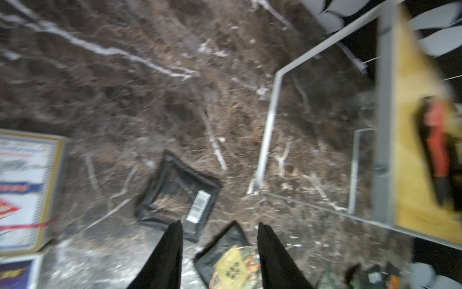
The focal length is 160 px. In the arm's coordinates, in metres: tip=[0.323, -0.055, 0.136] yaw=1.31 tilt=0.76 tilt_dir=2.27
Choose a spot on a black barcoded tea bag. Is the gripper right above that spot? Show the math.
Black barcoded tea bag: pixel (180, 195)
Spot straight below the gripper: (180, 196)
Offset right in the picture ≈ 0.000 m
Offset up in the picture ≈ 0.001 m
Picture right, in the arm's axes = (cos(yaw), sin(yaw)) = (cos(1.31), sin(1.31)) = (0.258, 0.966)
Picture up, in the arm's axes = (-sin(yaw), cos(yaw)) = (-0.966, 0.258)
Move = offset right * picture right + offset up * picture up = 0.000 * (0.258, 0.966) + 0.001 * (-0.966, 0.258) = (-0.001, 0.000) m
Goal = tip + move = (0.323, -0.055) + (-0.001, 0.000) = (0.322, -0.055) m
Length of the move = sqrt((-0.001)^2 + 0.000^2) = 0.001 m
Lined up (within 0.02 m)? 0.001 < 0.02, so yes
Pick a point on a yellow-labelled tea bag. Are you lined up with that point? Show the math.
Yellow-labelled tea bag: pixel (230, 265)
Spot straight below the gripper: (180, 196)
Offset right in the picture ≈ 0.071 m
Offset up in the picture ≈ -0.092 m
Picture right, in the arm's axes = (cos(yaw), sin(yaw)) = (cos(1.31), sin(1.31)) = (0.258, 0.966)
Picture up, in the arm's axes = (-sin(yaw), cos(yaw)) = (-0.966, 0.258)
Move = offset right * picture right + offset up * picture up = 0.071 * (0.258, 0.966) + (-0.092) * (-0.966, 0.258) = (0.107, 0.045) m
Goal = tip + move = (0.323, -0.055) + (0.107, 0.045) = (0.430, -0.010) m
Length of the move = sqrt(0.107^2 + 0.045^2) = 0.116 m
Lined up (within 0.02 m)? 0.116 >= 0.02, so no
